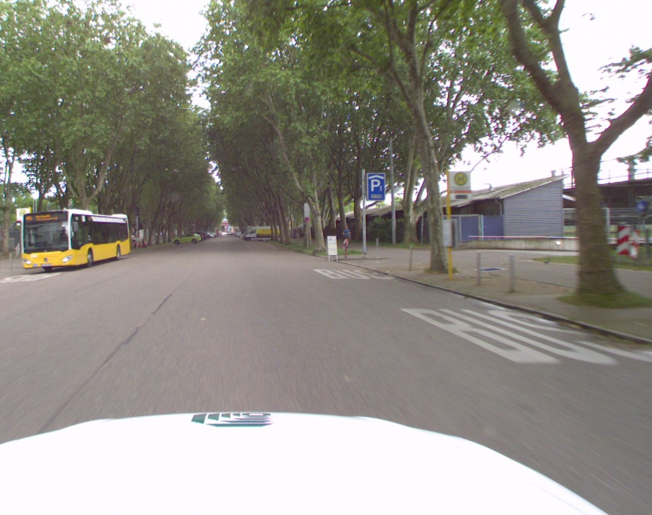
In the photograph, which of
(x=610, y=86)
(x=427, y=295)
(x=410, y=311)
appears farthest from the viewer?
(x=427, y=295)

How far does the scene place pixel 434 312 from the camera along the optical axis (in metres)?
9.89

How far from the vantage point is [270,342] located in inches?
265

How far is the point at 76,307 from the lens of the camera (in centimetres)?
976

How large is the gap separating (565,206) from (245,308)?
39.7 m

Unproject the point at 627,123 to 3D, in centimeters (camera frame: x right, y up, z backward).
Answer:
(561, 258, -1066)

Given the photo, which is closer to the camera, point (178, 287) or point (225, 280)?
point (178, 287)

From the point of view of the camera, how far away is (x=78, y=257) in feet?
70.8

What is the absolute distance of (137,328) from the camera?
7225mm

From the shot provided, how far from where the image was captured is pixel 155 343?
6.41 m

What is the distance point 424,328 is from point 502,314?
8.37ft

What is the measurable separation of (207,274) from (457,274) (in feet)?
28.0

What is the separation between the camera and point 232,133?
41147 mm

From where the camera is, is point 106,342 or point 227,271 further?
point 227,271

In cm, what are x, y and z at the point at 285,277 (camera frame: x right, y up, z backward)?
(-150, -65, -1656)

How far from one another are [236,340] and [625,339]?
5684mm

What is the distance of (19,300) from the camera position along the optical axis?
1115cm

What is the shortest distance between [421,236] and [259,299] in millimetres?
30452

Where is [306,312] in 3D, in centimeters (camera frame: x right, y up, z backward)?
(-45, -101, -925)

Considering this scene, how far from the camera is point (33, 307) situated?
982cm

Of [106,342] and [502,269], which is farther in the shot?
[502,269]

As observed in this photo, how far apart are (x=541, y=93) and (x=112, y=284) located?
1250 centimetres

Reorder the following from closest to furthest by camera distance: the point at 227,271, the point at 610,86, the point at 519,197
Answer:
the point at 610,86
the point at 227,271
the point at 519,197
